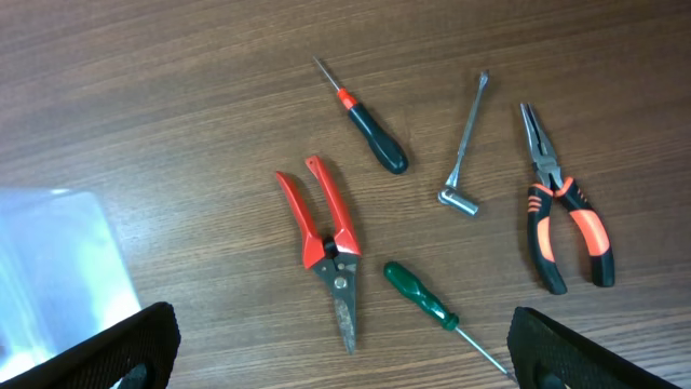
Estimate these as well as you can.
**Should the green screwdriver at pixel (404, 280) go left or right, in this view, to end up in line with the gripper?**
left

**Would you say the red-handled screwdriver at pixel (387, 150) is to the right of my fingertips? Yes or no?**
yes

**To bring the red-handled screwdriver at pixel (387, 150) over to the green screwdriver at pixel (404, 280), does the robot need to move it down or up in the image?**
down

